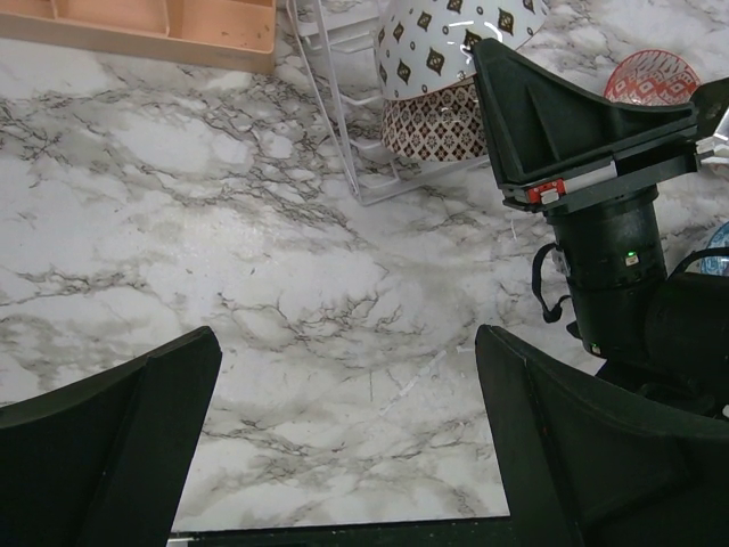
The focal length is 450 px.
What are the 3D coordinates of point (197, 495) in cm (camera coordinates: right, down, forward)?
(-15.7, 19.8, 40.7)

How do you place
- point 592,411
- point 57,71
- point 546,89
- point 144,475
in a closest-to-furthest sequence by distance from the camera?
point 592,411, point 144,475, point 546,89, point 57,71

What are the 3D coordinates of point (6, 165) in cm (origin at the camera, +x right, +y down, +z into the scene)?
(-30.3, -9.5, 36.9)

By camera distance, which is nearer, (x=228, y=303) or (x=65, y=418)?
(x=65, y=418)

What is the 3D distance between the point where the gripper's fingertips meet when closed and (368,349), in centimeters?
28.9

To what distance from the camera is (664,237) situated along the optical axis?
0.497 m

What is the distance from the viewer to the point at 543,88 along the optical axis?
24.8cm

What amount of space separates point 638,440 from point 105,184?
0.431m

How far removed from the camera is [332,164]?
0.422m

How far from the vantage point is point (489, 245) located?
45.6 cm

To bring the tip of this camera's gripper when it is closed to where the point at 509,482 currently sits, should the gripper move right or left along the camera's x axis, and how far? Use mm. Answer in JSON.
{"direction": "right", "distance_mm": 44}

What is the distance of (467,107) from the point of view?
0.304 metres

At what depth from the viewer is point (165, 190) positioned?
394mm

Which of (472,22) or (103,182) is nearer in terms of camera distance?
(472,22)

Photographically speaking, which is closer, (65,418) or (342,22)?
(65,418)

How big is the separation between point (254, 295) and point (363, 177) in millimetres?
152

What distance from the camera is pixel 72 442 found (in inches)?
2.99

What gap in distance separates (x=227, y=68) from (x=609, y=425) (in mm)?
428

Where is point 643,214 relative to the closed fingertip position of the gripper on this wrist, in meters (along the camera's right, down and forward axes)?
(0.163, -0.055, 0.102)

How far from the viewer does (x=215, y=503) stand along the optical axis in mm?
410

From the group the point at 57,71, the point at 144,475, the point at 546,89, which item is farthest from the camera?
the point at 57,71

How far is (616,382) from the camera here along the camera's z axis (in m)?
0.293

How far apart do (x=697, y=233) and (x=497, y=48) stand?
40.9cm

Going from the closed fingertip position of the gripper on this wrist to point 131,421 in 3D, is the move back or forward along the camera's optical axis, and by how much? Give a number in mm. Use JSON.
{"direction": "back", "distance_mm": 54}

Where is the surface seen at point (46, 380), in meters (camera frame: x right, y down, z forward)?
(-0.277, 0.086, 0.379)

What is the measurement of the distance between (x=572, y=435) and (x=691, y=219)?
1.795 feet
